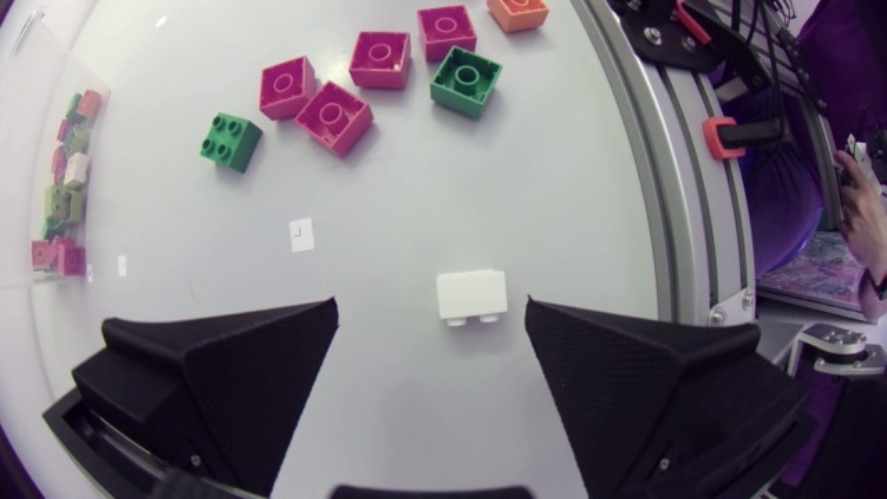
Is the white brick at x=469, y=294 narrow enough for fingers limited to a 10 millimetres opening? Write 1 for yes and 0 for no.
Answer: 0
Getting the green brick at x=230, y=142 to the white brick at x=469, y=294 means moving it which way on screen, right or left?
Answer: Right
Which way, up or down in the image, would the green brick at x=230, y=142 have to slide to end up at the white brick at x=469, y=294?
Answer: Down
